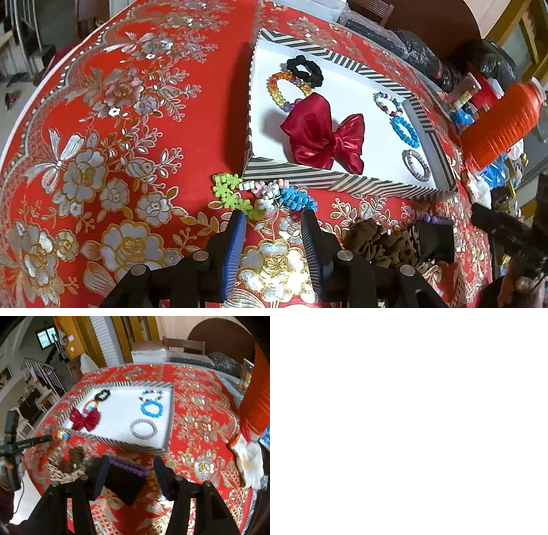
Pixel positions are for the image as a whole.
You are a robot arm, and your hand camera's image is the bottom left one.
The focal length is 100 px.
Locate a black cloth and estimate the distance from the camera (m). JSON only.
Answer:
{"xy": [125, 482], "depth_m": 0.150}

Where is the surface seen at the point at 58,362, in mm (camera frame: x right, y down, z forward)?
(-2471, -2351, 2299)

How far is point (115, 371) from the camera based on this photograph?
535mm

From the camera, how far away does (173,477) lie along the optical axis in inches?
3.01

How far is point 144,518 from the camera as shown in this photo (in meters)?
0.13

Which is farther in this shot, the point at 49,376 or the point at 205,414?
the point at 49,376

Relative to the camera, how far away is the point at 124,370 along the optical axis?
515 mm

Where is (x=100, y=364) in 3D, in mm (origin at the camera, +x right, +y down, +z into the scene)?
(-386, -852, 1075)

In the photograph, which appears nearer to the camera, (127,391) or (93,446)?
(93,446)

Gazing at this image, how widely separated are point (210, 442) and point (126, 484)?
193 millimetres

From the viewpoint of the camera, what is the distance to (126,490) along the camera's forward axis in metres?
0.14

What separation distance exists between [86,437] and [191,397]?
32.5cm

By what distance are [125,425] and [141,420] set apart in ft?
0.14

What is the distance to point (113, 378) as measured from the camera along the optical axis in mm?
468

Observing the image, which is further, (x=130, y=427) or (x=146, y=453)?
(x=130, y=427)

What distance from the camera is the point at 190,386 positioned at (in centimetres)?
30.7

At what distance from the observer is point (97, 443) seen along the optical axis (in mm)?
243

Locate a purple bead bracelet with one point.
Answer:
[129, 466]

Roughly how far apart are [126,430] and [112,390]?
0.717 ft
